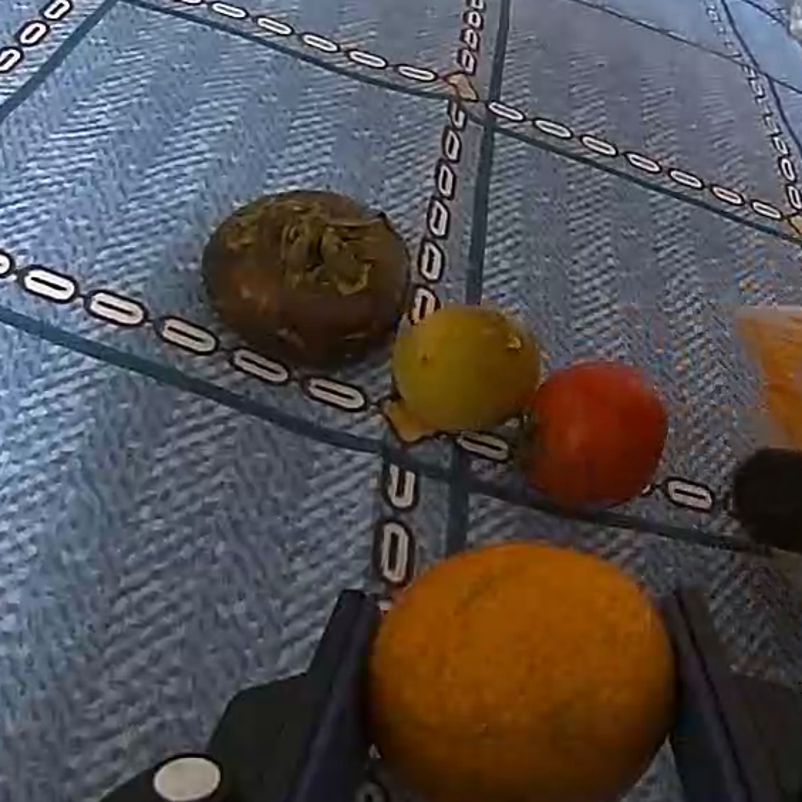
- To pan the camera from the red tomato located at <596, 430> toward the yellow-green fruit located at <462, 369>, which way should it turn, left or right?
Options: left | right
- left
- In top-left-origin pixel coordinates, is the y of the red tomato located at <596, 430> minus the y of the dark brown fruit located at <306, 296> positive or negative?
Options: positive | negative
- positive
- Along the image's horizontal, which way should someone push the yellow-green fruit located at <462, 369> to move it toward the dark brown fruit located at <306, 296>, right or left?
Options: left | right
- left
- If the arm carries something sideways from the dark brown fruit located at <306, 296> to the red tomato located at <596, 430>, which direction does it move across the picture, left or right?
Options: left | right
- right
